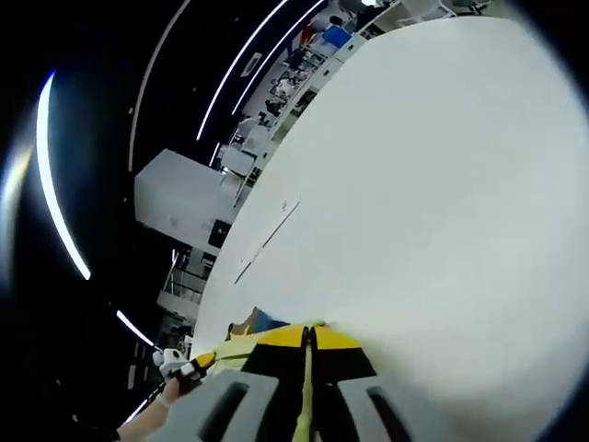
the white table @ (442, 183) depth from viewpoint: 0.090 m
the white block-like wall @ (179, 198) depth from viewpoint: 2.423 m
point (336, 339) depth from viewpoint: 0.091 m
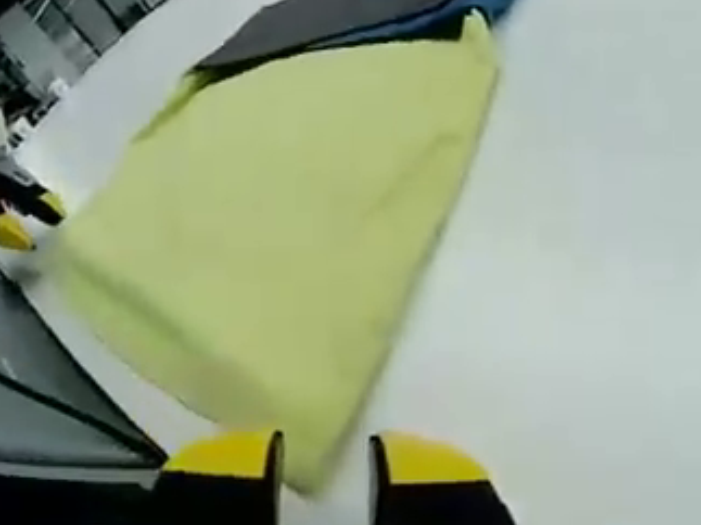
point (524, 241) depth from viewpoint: 0.140 m
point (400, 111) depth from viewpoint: 0.214 m
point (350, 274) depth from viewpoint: 0.168 m
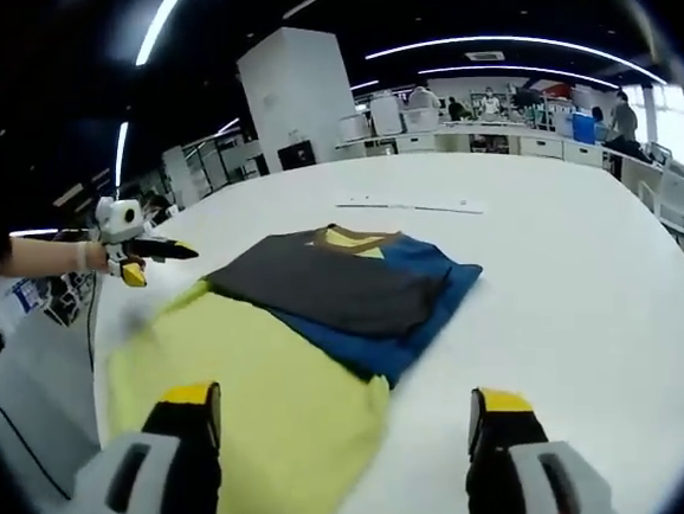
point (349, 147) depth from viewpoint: 2.677 m
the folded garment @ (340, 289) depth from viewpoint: 0.248 m
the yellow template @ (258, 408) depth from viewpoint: 0.151 m
